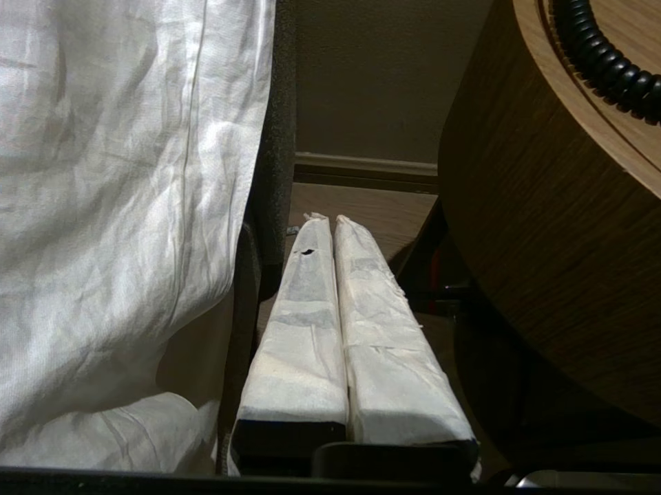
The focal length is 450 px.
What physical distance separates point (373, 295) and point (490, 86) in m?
0.23

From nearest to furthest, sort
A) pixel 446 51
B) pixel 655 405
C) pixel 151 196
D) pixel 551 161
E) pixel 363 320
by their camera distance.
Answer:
pixel 363 320, pixel 151 196, pixel 551 161, pixel 655 405, pixel 446 51

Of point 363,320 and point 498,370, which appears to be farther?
point 498,370

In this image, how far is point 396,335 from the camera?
9.3cm

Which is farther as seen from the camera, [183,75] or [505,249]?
[505,249]

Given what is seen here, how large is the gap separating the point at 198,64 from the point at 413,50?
0.50 meters

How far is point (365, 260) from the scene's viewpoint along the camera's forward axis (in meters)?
0.12

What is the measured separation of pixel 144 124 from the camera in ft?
0.62

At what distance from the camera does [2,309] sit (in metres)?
0.13

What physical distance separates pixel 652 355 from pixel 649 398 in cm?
5.0

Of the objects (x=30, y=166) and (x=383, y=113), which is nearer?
(x=30, y=166)

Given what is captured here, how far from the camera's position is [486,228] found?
322 millimetres

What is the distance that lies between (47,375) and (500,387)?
0.73 metres

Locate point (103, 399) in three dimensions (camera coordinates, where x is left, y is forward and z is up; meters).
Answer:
(0.094, 0.178, -0.063)

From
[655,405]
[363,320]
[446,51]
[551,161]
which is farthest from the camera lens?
[446,51]

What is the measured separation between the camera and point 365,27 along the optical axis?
23.99 inches

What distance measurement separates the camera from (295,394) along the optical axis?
0.08 metres

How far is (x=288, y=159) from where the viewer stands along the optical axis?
0.55 metres

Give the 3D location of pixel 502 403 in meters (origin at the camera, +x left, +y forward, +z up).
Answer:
(-0.271, 0.736, -0.248)

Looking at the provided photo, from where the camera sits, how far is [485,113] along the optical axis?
29.8 cm

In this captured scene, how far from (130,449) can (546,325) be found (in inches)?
10.22

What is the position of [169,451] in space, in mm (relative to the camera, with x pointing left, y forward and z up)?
(77, 207, -97)

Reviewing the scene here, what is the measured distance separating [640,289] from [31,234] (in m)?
0.27
